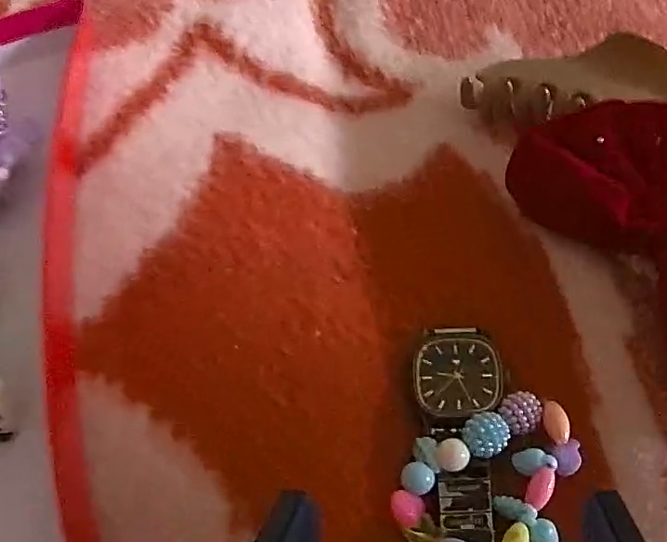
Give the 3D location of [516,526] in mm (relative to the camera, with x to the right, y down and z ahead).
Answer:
(48, 69, 138)

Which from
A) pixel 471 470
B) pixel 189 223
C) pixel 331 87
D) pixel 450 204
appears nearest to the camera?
pixel 471 470

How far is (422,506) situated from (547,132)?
0.137m

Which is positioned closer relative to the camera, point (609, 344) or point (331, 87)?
point (609, 344)

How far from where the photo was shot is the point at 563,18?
0.267 metres

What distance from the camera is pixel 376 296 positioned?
19.1cm

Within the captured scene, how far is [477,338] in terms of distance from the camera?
0.180 m

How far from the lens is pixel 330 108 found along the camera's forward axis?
0.791 feet

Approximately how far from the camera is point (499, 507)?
0.146 meters

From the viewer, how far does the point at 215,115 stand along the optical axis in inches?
8.88

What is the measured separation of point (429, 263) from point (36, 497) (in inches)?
5.86

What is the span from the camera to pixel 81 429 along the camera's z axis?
0.148 metres

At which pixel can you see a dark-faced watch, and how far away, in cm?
(460, 375), 17.4 cm

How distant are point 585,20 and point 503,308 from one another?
7.21 inches

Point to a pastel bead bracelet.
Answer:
[490, 491]

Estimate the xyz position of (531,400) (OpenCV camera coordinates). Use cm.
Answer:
(5.9, 3.8, 16.1)

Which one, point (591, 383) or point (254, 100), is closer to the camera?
point (591, 383)

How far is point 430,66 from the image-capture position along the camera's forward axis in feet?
0.848

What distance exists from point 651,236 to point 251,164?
0.145 metres
